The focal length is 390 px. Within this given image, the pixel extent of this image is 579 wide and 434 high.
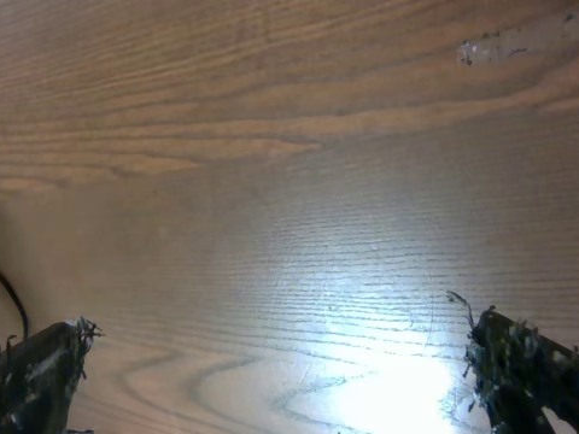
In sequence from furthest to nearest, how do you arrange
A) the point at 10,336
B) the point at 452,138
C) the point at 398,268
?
the point at 10,336
the point at 398,268
the point at 452,138

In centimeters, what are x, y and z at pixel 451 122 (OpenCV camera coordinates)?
(10.6, -6.3, 26.4)

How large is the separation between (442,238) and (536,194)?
6.2 cm

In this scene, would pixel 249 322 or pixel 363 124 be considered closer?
pixel 363 124

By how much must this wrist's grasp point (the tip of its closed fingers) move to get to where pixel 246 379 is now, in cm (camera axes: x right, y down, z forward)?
(-3.4, 11.6, 26.7)

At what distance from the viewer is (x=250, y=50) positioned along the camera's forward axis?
0.982 feet

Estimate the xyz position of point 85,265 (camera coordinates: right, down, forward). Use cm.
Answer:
(-21.9, 5.2, 40.5)

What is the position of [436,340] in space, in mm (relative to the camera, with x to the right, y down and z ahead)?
(108, 91, 296)

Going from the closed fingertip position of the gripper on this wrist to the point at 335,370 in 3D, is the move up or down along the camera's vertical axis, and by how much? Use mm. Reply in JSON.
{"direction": "down", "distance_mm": 93}

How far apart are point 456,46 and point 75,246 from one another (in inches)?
15.50

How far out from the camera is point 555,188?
0.25 m

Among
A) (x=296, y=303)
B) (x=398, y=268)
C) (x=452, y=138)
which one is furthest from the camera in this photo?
(x=296, y=303)

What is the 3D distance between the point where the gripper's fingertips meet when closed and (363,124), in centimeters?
22.1

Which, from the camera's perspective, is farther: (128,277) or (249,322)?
(128,277)

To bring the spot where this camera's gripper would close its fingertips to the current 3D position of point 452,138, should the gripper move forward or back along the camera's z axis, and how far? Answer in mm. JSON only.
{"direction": "forward", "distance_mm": 171}

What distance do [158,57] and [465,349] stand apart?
1.099 feet

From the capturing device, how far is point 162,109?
13.22 inches

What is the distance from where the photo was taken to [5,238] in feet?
1.45

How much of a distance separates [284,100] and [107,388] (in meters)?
0.37

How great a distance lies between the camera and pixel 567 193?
25.1 cm

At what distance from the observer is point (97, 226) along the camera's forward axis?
38.8 cm

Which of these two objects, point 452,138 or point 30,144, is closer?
point 452,138

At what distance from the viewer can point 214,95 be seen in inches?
12.47

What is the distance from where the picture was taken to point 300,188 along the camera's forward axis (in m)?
0.31

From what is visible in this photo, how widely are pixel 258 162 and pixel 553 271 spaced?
0.22m

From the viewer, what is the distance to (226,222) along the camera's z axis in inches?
13.25

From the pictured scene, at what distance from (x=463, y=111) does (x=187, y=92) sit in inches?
8.35
